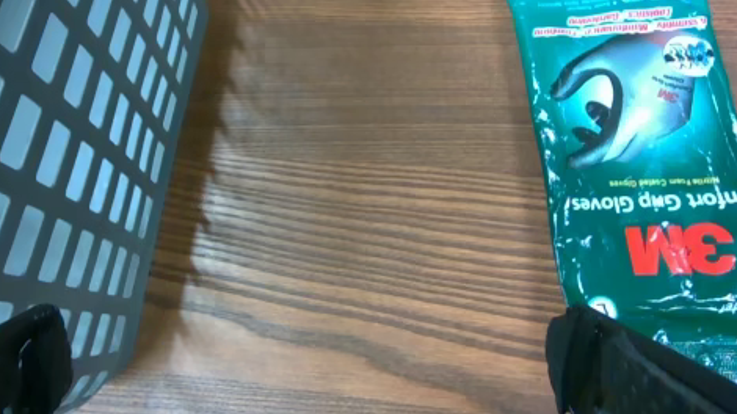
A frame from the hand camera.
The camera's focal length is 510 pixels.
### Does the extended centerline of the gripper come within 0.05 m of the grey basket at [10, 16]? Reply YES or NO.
NO

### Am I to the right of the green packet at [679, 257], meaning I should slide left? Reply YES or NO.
NO

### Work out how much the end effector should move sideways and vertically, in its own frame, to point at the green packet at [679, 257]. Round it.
right: 0.22 m, then down: 0.12 m

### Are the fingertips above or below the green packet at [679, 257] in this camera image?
below

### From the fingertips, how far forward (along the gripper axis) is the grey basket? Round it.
0.11 m

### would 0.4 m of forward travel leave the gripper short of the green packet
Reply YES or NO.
NO

